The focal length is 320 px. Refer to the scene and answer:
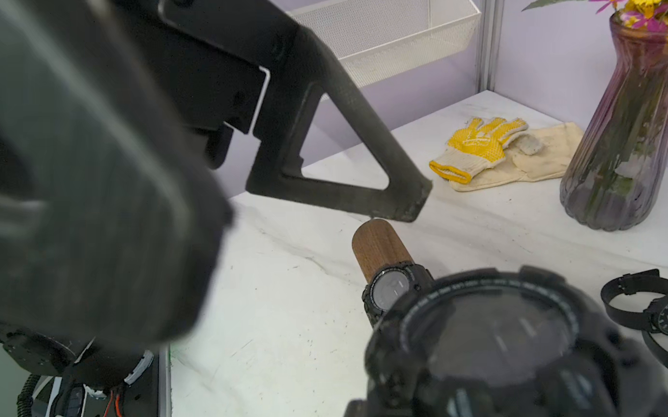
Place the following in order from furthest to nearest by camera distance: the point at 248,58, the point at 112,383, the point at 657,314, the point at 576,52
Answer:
the point at 576,52 → the point at 112,383 → the point at 657,314 → the point at 248,58

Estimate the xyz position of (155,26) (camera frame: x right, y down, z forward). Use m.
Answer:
(-0.050, -0.049, 0.105)

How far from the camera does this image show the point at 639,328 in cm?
26.5

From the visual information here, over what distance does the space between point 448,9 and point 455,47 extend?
0.074 meters

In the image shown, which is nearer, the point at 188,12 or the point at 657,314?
the point at 188,12

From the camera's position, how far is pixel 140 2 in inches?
3.87

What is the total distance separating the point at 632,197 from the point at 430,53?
0.339 m

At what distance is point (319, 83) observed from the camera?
0.131 metres

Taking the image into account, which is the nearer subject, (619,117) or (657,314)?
(657,314)

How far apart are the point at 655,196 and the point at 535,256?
0.494ft

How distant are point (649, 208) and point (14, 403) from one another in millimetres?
762

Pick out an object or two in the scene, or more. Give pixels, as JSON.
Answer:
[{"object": "black watch", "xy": [390, 290]}]

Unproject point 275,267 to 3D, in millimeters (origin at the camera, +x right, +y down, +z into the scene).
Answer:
(-78, 78, 462)

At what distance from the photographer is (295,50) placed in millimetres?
134

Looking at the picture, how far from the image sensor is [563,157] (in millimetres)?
480

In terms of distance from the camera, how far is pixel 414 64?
0.524m

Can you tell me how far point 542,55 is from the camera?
588mm

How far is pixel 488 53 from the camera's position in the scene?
70.2 cm
